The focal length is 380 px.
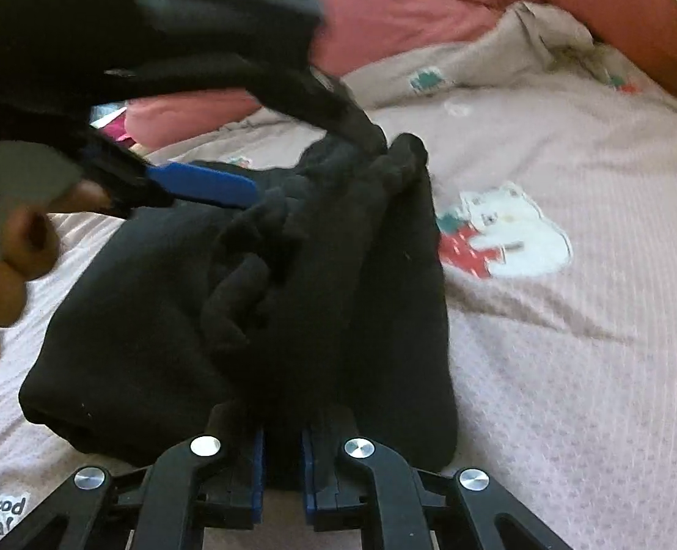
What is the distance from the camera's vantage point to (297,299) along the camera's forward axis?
0.11 meters

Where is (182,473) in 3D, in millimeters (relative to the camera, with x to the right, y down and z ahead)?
(-31, 42, 65)

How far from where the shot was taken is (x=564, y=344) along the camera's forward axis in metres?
0.13

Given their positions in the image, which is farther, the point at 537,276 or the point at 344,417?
the point at 537,276

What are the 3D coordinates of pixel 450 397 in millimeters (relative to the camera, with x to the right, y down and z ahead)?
(39, 41, 120)

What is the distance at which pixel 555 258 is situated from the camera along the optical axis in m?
0.17

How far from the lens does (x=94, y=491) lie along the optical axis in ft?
0.18

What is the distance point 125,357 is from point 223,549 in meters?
0.09

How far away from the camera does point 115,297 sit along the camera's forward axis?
0.495 feet

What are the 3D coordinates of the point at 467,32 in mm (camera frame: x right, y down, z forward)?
(177, -307, 387)

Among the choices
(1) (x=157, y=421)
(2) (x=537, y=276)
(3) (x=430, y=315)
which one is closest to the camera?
(1) (x=157, y=421)

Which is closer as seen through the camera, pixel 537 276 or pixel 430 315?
pixel 430 315

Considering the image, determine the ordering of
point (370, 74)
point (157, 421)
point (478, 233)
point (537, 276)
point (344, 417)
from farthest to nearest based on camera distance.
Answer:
point (370, 74)
point (478, 233)
point (537, 276)
point (157, 421)
point (344, 417)

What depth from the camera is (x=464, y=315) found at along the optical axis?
0.529 feet

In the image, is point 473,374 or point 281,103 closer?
point 281,103

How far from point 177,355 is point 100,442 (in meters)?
0.07

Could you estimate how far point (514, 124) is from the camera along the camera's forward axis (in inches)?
11.66

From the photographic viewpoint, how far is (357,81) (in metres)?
0.42

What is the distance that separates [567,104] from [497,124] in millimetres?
92

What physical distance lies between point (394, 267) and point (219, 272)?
71mm

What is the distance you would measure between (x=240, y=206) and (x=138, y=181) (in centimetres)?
5.4

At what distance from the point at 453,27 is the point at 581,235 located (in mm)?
364

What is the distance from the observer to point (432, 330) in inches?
5.44
